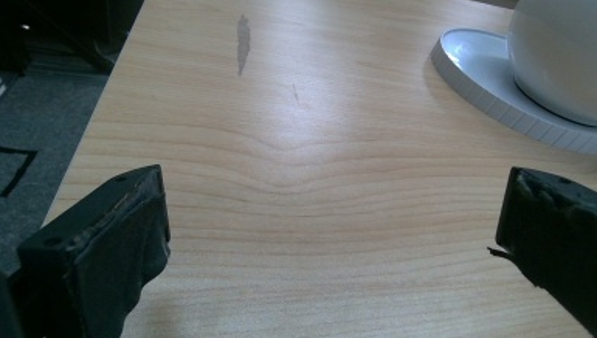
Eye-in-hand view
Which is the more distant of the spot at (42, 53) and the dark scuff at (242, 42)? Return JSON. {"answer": "spot at (42, 53)"}
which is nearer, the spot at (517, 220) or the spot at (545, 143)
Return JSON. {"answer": "spot at (517, 220)"}
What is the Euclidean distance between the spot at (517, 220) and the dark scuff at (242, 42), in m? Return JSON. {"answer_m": 0.216}
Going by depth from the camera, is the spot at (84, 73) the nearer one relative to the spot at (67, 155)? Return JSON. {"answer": false}
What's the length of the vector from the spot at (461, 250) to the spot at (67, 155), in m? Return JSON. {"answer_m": 1.166}
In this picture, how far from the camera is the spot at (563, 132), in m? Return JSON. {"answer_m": 0.239}
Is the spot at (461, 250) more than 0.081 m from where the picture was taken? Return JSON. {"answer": true}
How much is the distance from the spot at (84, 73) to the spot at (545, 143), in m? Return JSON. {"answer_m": 1.504}
